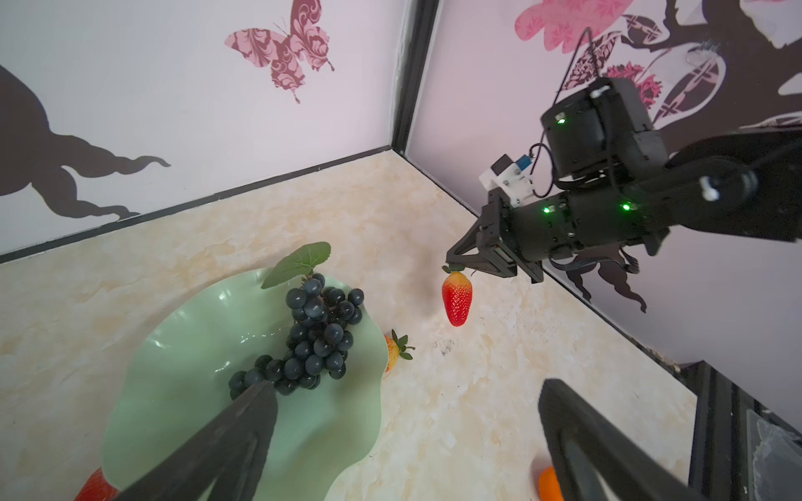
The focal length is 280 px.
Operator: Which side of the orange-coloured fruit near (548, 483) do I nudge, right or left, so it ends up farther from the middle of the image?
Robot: Left.
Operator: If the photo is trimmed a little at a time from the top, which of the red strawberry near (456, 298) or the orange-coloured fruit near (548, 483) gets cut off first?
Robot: The red strawberry.
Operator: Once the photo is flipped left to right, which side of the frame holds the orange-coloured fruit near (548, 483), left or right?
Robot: Left.
